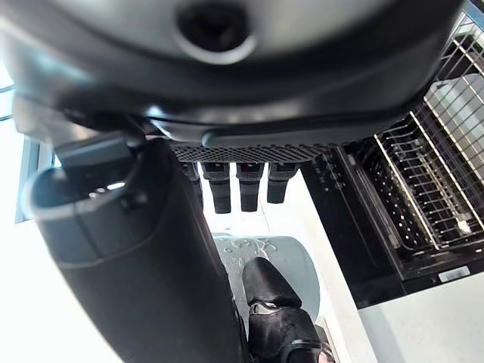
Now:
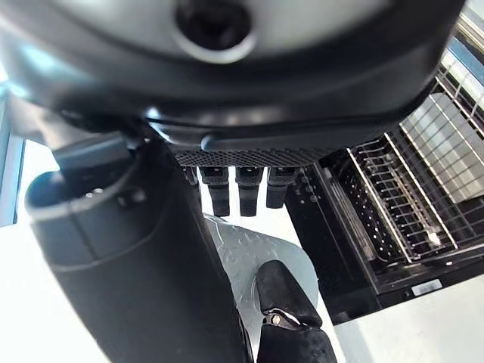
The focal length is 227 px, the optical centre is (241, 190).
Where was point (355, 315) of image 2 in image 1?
[378, 300]
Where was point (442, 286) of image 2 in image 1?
[471, 273]
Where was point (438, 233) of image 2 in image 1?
[468, 220]
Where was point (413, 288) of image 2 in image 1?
[440, 275]
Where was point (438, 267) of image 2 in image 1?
[467, 254]
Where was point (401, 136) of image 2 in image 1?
[432, 120]
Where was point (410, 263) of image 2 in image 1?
[437, 251]
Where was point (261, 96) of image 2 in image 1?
on the gripper
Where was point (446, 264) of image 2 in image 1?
[476, 251]
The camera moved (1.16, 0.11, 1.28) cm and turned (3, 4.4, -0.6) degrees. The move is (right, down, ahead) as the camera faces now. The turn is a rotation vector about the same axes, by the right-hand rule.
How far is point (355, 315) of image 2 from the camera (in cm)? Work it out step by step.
Same point in image 1: (378, 300)
Lens distortion: small
Without the rotation = (378, 300) rotated by (-3, -4.4, 0.6) degrees = (357, 311)
Shift in y = 311 - 315 = -4 px, too small to triangulate
Depth by eye ≈ 36.4 cm
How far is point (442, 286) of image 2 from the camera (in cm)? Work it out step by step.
Same point in image 1: (471, 273)
Lens distortion: small
Without the rotation = (471, 273) rotated by (-3, -4.4, 0.6) degrees = (441, 283)
Shift in y = 283 - 286 = -3 px, too small to triangulate
Depth by eye ≈ 39.3 cm
